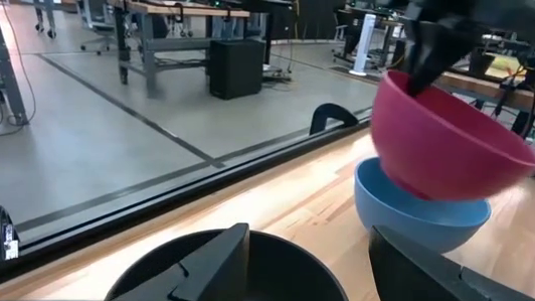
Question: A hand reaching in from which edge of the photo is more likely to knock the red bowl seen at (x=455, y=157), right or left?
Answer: right

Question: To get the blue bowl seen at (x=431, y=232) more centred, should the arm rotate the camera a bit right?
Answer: yes

